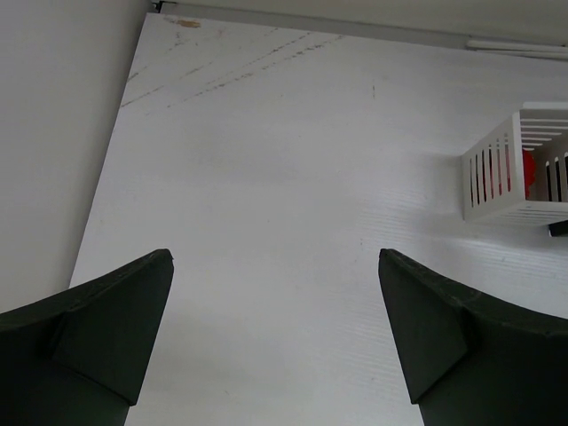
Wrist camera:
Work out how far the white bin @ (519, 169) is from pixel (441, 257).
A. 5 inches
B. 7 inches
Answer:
A.
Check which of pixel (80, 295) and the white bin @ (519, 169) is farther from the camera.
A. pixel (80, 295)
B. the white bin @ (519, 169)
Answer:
B.
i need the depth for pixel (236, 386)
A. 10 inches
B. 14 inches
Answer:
B.
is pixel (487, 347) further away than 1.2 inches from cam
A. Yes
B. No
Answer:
A.
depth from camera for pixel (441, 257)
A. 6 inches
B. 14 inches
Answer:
B.
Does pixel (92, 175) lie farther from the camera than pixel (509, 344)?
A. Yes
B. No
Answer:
A.
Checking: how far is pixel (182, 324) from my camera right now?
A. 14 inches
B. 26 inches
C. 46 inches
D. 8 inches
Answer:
A.
